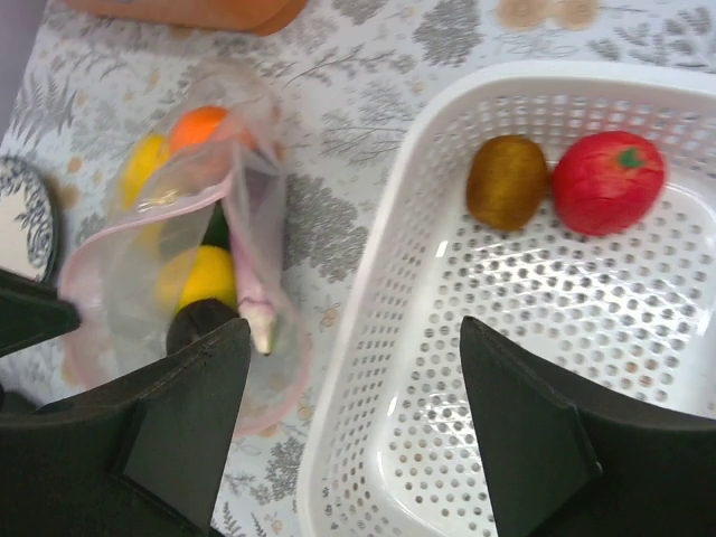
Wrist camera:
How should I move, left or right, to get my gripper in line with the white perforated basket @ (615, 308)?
right
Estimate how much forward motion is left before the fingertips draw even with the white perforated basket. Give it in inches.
3.8 in
